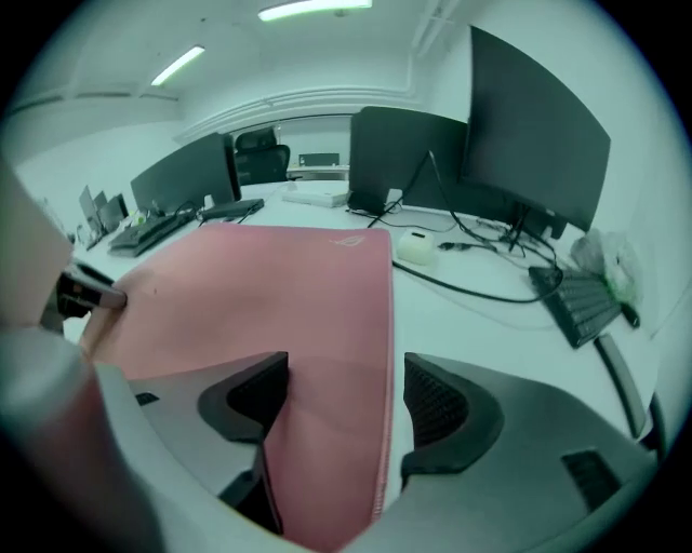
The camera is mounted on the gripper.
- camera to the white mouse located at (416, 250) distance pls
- approximately 20.7 cm
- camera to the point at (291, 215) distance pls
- approximately 38.3 cm
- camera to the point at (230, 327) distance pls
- approximately 13.2 cm
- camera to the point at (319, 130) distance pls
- approximately 255.5 cm
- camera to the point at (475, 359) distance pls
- approximately 10.8 cm
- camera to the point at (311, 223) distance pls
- approximately 34.1 cm
